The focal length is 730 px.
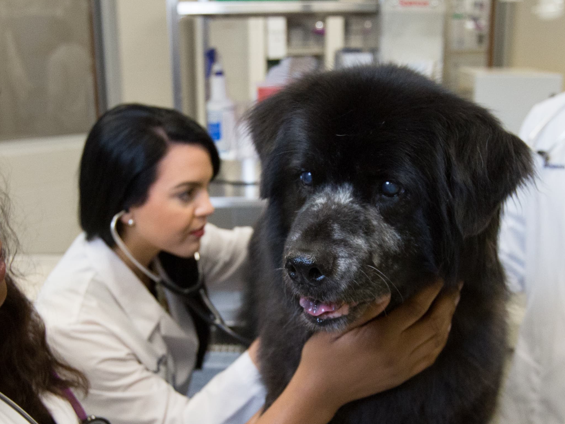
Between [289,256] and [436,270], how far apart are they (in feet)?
0.81

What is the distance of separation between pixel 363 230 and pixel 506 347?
1.41 ft

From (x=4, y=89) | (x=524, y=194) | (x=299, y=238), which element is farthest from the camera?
(x=4, y=89)

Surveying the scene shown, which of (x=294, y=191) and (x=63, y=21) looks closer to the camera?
(x=294, y=191)

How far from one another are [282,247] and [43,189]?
3.97 m

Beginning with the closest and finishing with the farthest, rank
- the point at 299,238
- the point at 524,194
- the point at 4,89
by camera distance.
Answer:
the point at 299,238, the point at 524,194, the point at 4,89

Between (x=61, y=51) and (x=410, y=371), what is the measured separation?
4765 mm

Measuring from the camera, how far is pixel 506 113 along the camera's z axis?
9.96 feet

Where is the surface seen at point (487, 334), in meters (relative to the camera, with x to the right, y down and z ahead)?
(0.33, 0.20, 1.14)

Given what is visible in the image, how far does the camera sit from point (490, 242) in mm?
1153

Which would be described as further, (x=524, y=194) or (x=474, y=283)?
(x=524, y=194)

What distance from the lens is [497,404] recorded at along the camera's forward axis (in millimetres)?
1258

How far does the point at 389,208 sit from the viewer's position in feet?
3.40

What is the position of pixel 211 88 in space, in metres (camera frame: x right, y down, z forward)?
(-0.28, -0.47, 2.95)

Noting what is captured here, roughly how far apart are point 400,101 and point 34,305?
0.81 metres

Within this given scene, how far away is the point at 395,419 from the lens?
42.8 inches

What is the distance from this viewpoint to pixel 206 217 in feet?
5.24

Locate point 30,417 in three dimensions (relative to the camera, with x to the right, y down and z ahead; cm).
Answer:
(-36, 29, 102)

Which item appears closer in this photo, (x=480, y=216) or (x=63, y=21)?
(x=480, y=216)

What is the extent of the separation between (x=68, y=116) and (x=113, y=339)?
4.15 metres

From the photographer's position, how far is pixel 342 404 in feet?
3.27

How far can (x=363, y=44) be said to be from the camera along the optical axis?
2794mm

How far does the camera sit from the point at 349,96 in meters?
1.05
